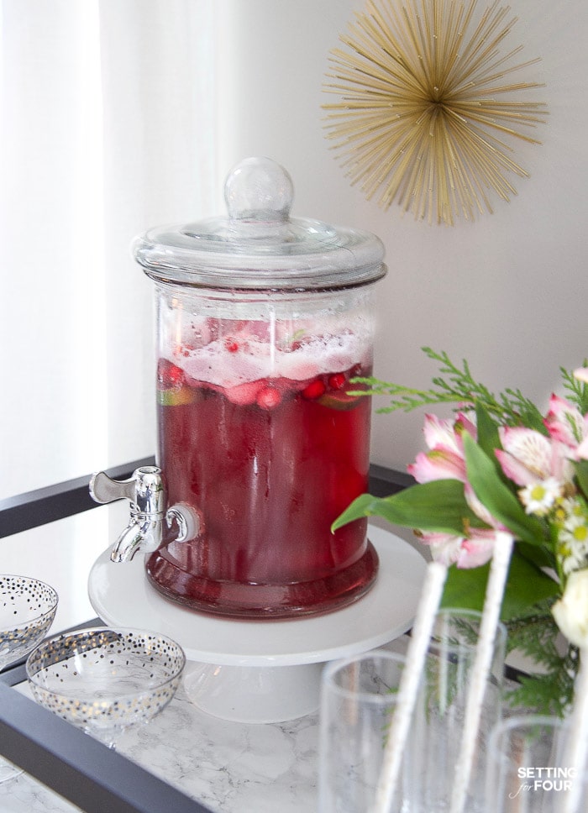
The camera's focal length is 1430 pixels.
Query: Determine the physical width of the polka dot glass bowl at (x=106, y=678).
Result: About 12.0 cm.
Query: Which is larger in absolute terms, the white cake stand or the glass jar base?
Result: The white cake stand.
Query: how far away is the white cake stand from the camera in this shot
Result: Somewhere near 110.0 cm.
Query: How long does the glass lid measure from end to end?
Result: Best guess, 19.2 cm.
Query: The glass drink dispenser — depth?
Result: The camera is 110.2 cm from the glass drink dispenser.
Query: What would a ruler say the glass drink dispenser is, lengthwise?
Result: around 36.2 cm
